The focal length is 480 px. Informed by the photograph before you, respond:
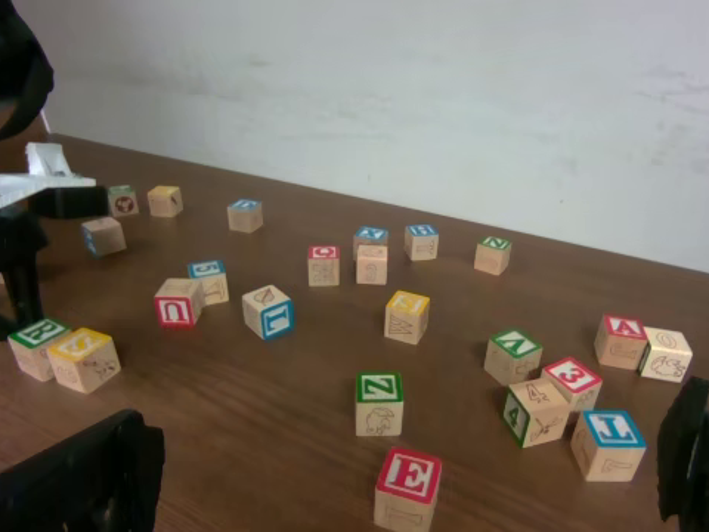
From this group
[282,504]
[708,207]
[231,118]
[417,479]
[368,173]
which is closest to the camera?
[417,479]

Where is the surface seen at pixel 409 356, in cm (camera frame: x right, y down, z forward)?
(4.6, 7.5, 39.4)

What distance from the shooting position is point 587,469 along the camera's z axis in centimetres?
28.5

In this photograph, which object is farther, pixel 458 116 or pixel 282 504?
pixel 458 116

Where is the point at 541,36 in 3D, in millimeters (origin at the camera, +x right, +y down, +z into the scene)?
(206, -254, 511)

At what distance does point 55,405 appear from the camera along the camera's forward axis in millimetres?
343

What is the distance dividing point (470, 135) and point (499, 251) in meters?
0.176

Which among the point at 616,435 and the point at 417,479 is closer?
the point at 417,479

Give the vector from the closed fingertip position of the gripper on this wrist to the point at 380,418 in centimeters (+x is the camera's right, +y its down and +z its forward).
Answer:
(1.1, 6.5, 21.9)

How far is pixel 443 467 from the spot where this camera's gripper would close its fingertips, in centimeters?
22.9

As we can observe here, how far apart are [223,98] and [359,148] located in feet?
0.793

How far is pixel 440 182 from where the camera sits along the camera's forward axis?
2.104 ft

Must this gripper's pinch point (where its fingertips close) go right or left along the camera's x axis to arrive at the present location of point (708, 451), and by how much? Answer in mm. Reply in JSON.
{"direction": "right", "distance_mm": 52}

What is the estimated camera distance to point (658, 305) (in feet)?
1.533

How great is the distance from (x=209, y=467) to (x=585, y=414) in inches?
9.34

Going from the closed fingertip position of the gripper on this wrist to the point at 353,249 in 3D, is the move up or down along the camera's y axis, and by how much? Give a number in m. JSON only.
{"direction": "up", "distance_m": 0.053}

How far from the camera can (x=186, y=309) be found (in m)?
0.419

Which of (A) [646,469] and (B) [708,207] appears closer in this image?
(A) [646,469]

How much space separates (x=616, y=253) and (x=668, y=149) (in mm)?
134

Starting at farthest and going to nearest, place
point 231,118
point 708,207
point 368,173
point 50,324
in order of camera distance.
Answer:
1. point 231,118
2. point 368,173
3. point 708,207
4. point 50,324

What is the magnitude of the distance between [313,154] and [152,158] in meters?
0.320

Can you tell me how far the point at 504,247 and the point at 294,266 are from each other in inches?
8.95

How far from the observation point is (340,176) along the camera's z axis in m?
0.714

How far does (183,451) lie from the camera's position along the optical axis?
1.017ft

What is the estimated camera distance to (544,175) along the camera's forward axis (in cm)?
57.2

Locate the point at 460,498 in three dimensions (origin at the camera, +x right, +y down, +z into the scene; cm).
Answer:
(6.3, 13.7, 27.8)

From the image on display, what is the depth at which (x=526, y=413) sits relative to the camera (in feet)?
0.981
